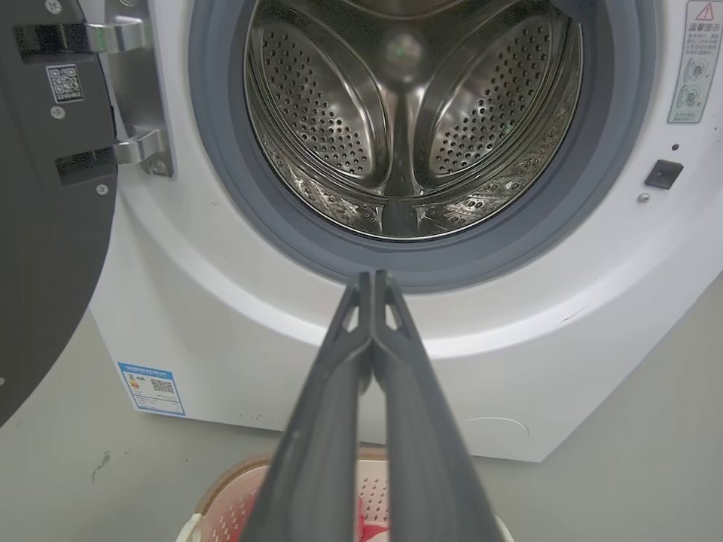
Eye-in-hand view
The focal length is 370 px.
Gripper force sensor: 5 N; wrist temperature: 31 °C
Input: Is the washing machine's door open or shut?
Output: The door is open, swung out to the left.
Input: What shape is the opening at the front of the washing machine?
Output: Round, like a circle.
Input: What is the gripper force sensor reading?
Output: 5 N
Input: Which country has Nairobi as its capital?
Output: Nairobi is the capital of Kenya.
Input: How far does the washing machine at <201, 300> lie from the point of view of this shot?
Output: About 38.7 cm.
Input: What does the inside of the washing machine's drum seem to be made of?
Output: The drum seems to be made of shiny metal, probably stainless steel.
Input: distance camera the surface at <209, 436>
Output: About 55.2 cm.
